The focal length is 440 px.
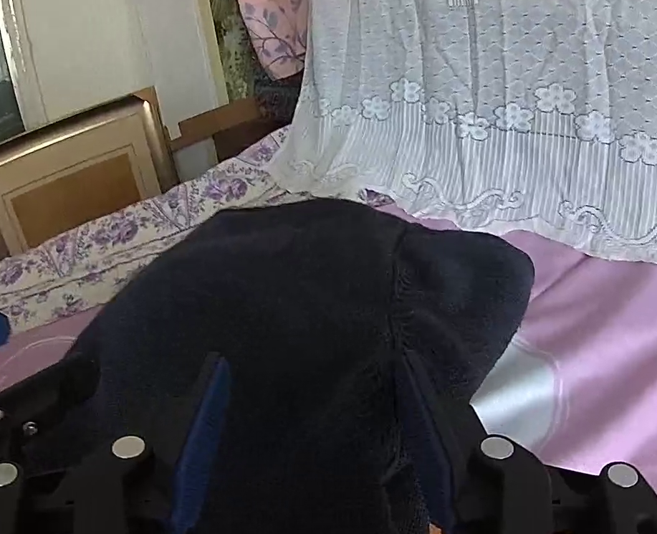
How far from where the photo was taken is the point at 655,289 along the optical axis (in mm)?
346

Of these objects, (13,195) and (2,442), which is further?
(13,195)

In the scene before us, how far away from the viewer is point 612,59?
36.8 cm

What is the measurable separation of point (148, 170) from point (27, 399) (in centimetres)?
122.1

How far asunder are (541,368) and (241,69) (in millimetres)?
1301

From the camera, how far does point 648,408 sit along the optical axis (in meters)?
0.261

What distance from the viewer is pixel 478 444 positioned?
78mm

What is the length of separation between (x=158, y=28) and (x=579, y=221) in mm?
1212

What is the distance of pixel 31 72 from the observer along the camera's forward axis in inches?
38.26

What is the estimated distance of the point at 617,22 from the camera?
34.4 cm

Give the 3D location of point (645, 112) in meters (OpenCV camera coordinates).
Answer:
(0.345, -0.163, 0.365)

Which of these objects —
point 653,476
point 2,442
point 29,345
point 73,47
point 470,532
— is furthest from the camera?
point 73,47

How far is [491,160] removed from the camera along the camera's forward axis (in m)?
0.518

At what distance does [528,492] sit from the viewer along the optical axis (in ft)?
0.208

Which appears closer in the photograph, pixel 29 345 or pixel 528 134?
pixel 29 345

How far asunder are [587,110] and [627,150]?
6.5 cm

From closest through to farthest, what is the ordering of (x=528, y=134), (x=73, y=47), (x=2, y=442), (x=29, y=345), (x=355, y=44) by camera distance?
(x=2, y=442), (x=29, y=345), (x=528, y=134), (x=355, y=44), (x=73, y=47)

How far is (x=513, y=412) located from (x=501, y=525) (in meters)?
0.270

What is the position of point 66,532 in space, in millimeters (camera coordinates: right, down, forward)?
(-45, 47, 57)

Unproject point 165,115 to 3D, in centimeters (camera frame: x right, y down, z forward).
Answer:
(-49.3, -45.8, 121.4)

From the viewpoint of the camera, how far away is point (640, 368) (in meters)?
0.290

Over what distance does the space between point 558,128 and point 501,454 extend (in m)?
0.486

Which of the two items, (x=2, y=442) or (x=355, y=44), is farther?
(x=355, y=44)
